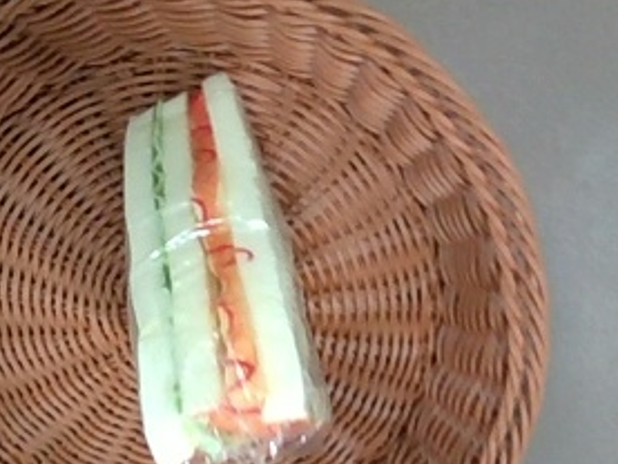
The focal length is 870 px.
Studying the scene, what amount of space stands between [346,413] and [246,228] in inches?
4.83

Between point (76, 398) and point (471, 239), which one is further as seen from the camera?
point (76, 398)

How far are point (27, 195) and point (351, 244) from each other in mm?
138

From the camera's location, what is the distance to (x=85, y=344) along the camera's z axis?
0.380 metres

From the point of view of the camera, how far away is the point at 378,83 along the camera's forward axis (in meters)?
0.324

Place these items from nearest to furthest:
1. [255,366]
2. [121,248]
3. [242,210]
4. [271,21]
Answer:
1. [255,366]
2. [242,210]
3. [271,21]
4. [121,248]

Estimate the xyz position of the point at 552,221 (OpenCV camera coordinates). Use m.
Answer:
(0.108, -0.004, 0.380)

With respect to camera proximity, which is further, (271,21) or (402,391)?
(402,391)

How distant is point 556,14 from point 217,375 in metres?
0.213

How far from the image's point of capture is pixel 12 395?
388 millimetres

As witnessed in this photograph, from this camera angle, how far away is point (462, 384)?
361 millimetres

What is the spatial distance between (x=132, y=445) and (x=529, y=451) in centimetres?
18.3

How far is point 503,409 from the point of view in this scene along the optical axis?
1.096 ft

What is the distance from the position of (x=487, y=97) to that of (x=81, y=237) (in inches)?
7.22

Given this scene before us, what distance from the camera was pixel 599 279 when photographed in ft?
1.264

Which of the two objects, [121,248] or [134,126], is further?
[121,248]

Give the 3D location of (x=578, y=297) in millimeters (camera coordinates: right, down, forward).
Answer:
(122, 30, 387)

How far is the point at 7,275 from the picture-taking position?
0.375 meters

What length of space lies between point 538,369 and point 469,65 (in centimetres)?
13.1

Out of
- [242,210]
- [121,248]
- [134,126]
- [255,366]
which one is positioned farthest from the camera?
[121,248]

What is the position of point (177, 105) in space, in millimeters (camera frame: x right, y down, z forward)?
(-51, -49, 342)

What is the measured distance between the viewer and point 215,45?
1.148 feet

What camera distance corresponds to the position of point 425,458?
370mm
